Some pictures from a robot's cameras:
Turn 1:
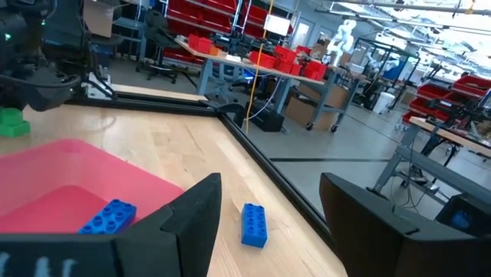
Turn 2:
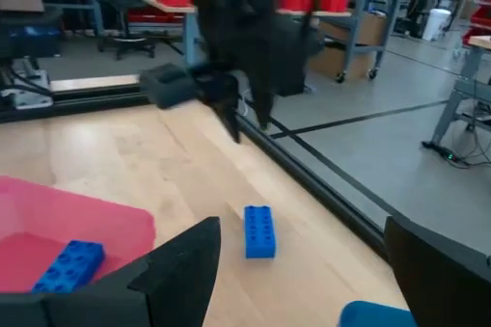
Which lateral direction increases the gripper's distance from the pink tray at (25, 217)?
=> right
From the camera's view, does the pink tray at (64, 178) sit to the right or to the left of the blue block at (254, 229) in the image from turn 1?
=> left
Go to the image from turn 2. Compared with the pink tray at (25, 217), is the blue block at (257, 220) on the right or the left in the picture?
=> right
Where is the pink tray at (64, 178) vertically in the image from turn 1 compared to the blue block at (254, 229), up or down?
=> up
